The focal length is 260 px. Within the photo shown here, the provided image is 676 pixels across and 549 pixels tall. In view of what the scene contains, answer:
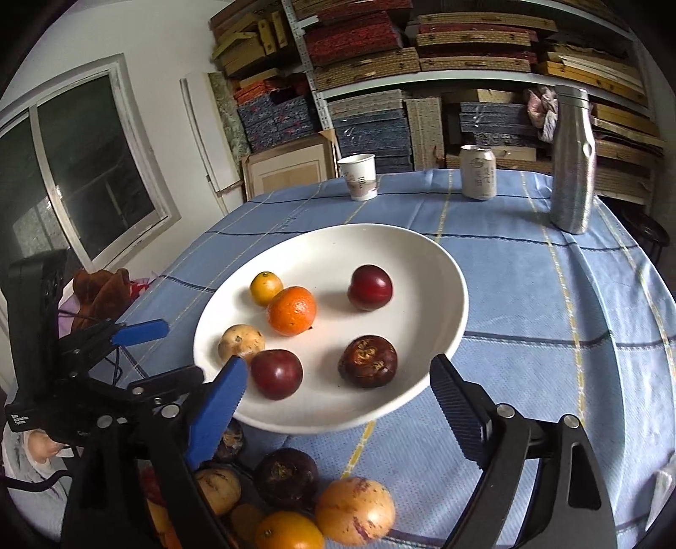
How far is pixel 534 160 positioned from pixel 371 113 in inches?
33.24

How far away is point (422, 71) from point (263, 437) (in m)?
1.36

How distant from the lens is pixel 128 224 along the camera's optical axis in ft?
3.37

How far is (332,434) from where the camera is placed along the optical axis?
16.3cm

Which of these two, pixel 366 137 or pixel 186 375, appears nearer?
pixel 186 375

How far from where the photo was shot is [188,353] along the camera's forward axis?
0.871 ft

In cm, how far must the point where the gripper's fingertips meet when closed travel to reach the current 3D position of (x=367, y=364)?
4.6

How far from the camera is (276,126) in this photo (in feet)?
4.44

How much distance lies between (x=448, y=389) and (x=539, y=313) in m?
0.17

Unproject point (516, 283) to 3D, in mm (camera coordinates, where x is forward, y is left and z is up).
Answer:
(224, -181, 5)

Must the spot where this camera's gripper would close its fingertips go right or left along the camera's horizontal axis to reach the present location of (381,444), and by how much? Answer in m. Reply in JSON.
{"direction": "right", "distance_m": 0.027}

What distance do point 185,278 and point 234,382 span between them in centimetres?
40.7

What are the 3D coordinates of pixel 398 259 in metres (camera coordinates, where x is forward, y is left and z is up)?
(0.280, -0.064, 0.031)

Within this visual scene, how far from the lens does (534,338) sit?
0.17 meters

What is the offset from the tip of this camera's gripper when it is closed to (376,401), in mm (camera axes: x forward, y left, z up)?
(25, -22, -37)

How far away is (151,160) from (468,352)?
1583 millimetres

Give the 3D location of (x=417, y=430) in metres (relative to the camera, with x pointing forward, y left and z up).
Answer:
(0.151, -0.052, -0.096)

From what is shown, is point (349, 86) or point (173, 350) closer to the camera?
point (173, 350)

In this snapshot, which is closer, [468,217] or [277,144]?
[468,217]

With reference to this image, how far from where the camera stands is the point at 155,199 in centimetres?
112.5

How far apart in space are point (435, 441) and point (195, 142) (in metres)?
1.69

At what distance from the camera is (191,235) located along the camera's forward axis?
129.6cm

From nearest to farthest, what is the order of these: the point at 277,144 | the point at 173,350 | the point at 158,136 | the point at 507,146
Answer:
the point at 173,350, the point at 507,146, the point at 158,136, the point at 277,144

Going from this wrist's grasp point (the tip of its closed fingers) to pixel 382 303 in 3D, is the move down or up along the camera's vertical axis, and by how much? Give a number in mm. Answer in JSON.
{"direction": "up", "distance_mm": 22}

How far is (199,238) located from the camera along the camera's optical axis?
550 mm

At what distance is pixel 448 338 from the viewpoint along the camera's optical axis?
0.17 meters

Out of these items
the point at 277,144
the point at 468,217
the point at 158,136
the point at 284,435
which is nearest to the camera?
the point at 284,435
